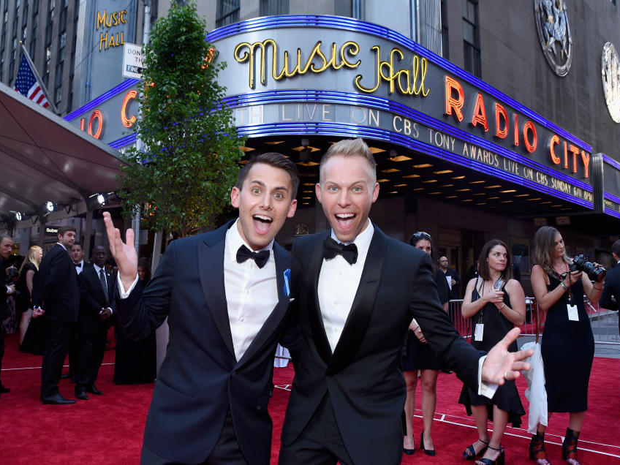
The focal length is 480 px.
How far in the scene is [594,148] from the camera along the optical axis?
25.6 meters

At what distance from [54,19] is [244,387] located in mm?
32334

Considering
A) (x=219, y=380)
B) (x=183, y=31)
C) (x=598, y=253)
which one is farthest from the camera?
(x=598, y=253)

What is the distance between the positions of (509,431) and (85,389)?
5500 millimetres

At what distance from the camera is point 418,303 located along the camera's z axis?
2050mm

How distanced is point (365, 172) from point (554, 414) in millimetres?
5650

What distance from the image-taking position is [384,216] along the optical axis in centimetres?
1723

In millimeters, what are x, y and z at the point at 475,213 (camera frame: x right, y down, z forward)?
(6869, -803, 19827)

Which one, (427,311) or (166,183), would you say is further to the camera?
(166,183)

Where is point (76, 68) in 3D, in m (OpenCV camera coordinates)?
(-11.75, -8.26, 23.73)

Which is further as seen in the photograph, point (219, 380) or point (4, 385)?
point (4, 385)

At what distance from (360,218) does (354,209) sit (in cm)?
5

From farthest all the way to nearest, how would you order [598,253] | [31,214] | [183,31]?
[598,253], [31,214], [183,31]

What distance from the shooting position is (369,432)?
76.5 inches

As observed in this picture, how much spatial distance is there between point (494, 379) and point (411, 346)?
10.0ft

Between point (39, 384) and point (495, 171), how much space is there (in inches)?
493

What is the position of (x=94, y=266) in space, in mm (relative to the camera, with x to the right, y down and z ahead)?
(-3243, 512, 7107)

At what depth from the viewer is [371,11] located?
1412 cm

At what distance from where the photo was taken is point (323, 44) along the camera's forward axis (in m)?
10.7

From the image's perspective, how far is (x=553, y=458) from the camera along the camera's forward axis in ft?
14.7

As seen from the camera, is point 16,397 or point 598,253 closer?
point 16,397

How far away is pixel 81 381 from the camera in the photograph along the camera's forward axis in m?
6.46

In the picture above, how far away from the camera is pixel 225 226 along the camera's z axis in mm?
2283
